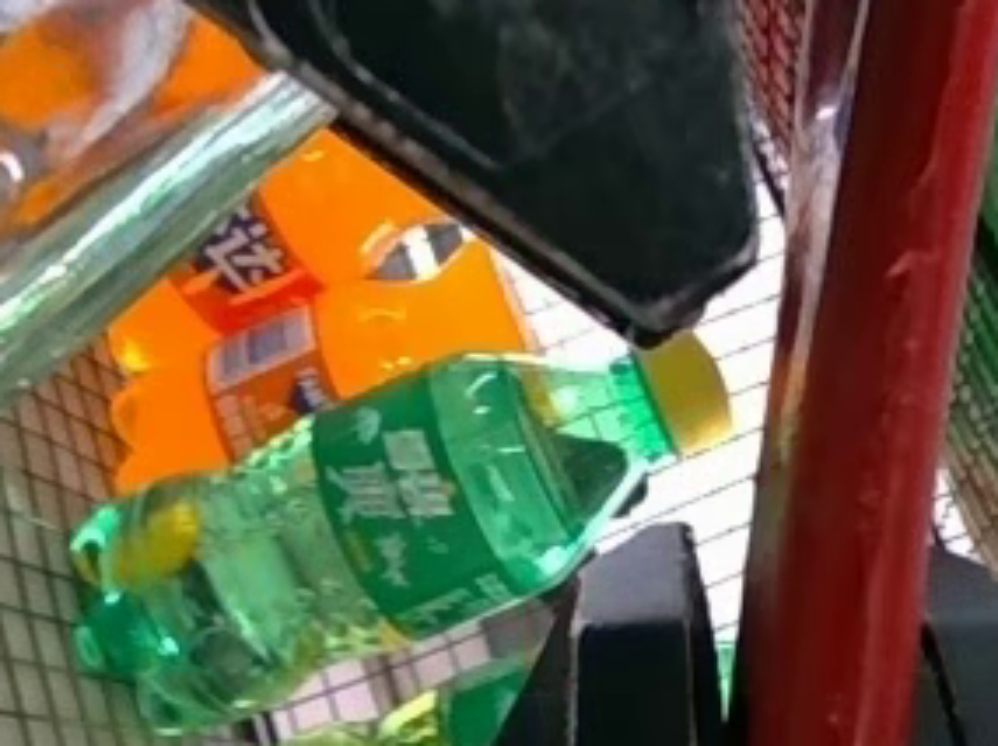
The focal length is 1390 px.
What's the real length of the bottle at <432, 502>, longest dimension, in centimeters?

Looks like 16.1 centimeters.

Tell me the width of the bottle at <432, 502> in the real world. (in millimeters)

I'd estimate 57 millimeters.

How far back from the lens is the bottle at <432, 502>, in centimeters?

The camera is 30.8 centimeters from the bottle at <432, 502>.

